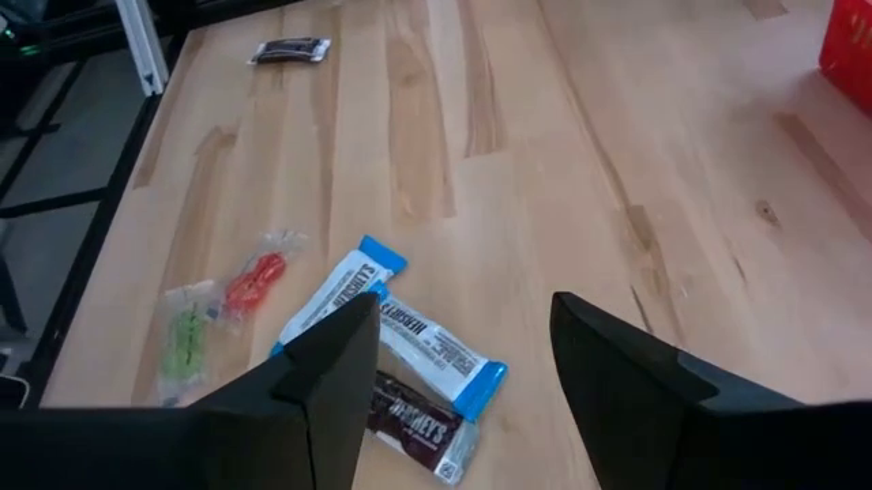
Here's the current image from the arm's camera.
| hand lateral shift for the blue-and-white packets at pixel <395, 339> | left: 30 millimeters |
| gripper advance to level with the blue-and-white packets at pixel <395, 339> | 101 millimeters |
